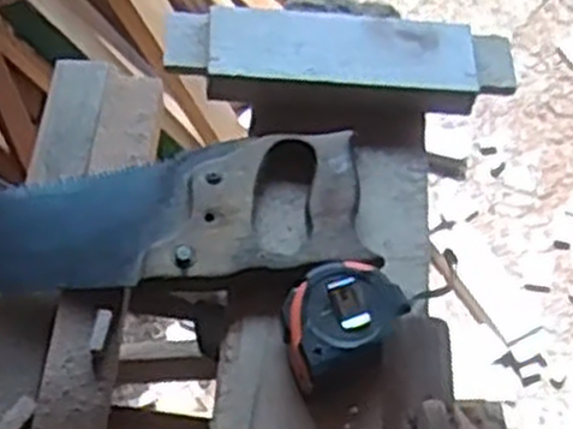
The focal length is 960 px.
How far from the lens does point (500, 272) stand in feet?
4.901

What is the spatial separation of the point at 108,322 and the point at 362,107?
25.0 cm

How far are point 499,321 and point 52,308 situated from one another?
0.861 meters

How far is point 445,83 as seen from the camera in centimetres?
73.9

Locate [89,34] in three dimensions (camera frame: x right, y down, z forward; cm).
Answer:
(-25.3, -23.1, 125.0)

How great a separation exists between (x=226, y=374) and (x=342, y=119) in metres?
0.219

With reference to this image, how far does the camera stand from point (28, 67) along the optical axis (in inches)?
46.06

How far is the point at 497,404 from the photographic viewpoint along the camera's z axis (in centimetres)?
137.0

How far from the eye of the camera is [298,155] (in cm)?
70.6

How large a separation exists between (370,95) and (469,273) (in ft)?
2.586

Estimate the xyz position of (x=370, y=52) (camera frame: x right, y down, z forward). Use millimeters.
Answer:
(65, -124, 742)

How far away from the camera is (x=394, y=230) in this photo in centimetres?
69.2

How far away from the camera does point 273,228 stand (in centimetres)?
69.2

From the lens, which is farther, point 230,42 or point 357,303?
point 230,42

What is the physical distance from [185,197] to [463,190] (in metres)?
0.975

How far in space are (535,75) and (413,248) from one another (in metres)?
1.173

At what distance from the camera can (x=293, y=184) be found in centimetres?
69.9

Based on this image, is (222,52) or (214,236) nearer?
(214,236)

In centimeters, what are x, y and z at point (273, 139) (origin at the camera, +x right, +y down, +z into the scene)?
(-1.0, -5.5, 70.9)

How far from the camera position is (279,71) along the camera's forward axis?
72.8cm

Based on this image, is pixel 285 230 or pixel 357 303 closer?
pixel 357 303
